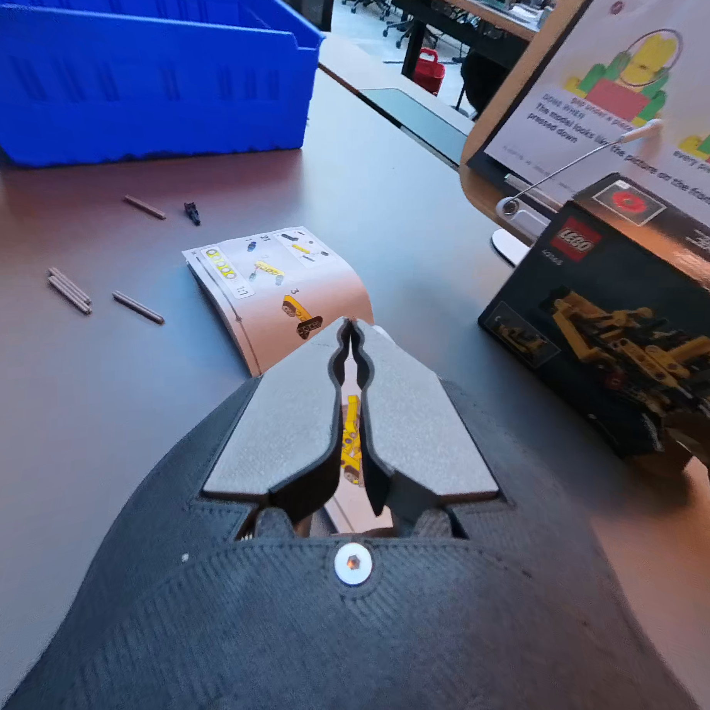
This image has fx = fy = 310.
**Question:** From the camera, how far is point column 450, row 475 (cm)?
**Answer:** The depth of point column 450, row 475 is 6.9cm.

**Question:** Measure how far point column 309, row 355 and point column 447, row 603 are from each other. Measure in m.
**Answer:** distance from point column 309, row 355 to point column 447, row 603 is roughly 0.076m

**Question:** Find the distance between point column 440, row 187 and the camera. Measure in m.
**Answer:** The camera is separated from point column 440, row 187 by 0.389m.

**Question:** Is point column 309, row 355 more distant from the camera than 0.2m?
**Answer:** No

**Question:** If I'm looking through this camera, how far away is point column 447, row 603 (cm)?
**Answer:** The z-distance from the camera to point column 447, row 603 is 4.6cm.

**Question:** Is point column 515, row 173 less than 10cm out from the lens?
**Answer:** No

